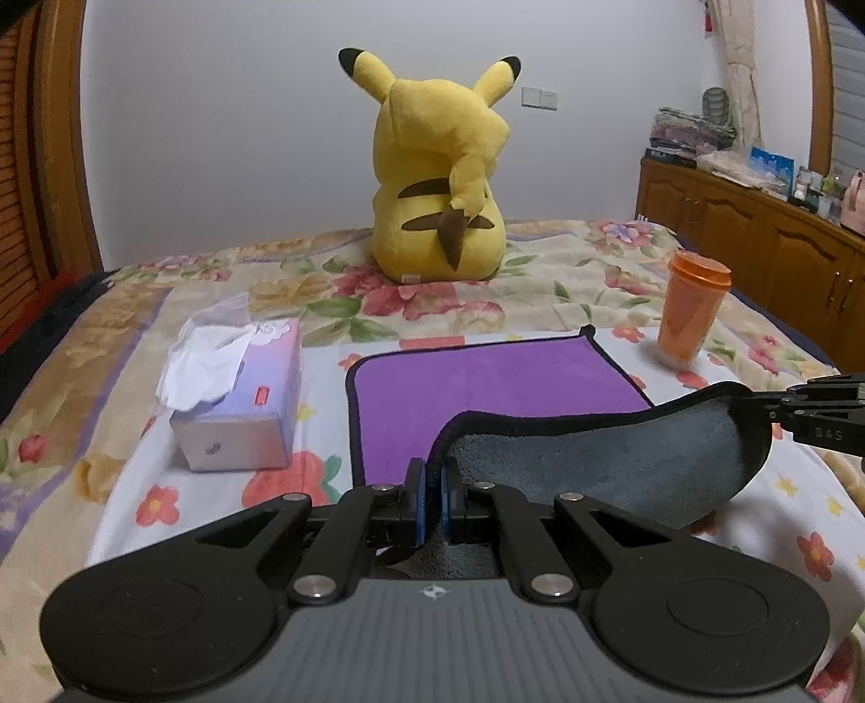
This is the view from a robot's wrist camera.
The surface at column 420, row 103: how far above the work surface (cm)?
Its height is 29.5 centimetres.
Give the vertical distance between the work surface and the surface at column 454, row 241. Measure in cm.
Its height is 7.6 centimetres.
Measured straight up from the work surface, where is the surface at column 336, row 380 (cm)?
It's 0.0 centimetres up.
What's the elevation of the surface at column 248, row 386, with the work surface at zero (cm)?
It's 5.9 centimetres up.
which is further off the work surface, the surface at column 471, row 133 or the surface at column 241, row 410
It's the surface at column 471, row 133.
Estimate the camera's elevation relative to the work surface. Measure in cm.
The camera is at 22.3 centimetres.
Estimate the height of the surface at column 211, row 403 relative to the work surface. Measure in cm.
Its height is 5.8 centimetres.
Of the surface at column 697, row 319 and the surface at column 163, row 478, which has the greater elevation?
The surface at column 697, row 319 is higher.
